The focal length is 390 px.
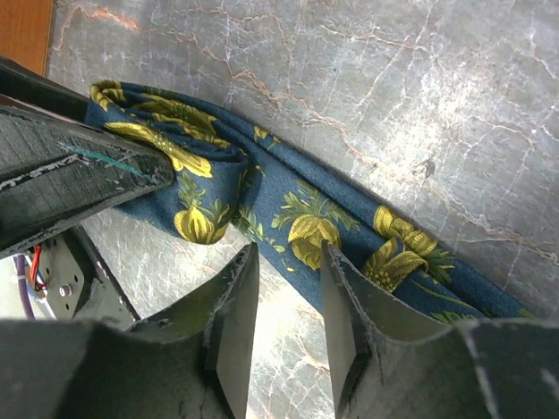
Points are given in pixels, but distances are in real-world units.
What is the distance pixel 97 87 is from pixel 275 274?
11.1 centimetres

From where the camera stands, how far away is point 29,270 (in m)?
0.39

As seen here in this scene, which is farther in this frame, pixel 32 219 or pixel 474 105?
pixel 32 219

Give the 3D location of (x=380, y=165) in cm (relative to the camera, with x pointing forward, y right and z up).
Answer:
(14.2, 3.7, 1.6)

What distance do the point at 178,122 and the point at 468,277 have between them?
13.1 cm

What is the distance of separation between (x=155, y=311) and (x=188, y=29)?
178 mm

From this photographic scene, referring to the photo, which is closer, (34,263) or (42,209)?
(42,209)

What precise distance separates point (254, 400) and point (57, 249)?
21.6 cm

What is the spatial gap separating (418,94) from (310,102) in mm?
44

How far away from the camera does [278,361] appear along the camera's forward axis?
0.20m

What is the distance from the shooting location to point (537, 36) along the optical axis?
0.10m

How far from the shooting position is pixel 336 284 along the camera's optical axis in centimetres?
10.2

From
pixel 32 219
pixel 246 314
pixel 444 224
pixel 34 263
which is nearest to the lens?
pixel 246 314

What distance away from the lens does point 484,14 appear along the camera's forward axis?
112 mm

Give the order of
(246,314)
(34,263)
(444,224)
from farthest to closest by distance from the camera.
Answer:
(34,263) → (444,224) → (246,314)

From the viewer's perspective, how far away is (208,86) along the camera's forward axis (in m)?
0.19

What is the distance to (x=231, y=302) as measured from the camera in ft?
0.29

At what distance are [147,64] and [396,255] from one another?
17.5 cm

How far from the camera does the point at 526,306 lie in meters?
0.12

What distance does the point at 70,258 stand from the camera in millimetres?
311

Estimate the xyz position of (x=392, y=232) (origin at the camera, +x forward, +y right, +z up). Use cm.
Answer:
(13.8, 4.1, -0.8)

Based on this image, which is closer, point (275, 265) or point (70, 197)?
point (70, 197)

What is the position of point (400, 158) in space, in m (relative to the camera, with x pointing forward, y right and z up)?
(0.136, 0.043, 0.018)
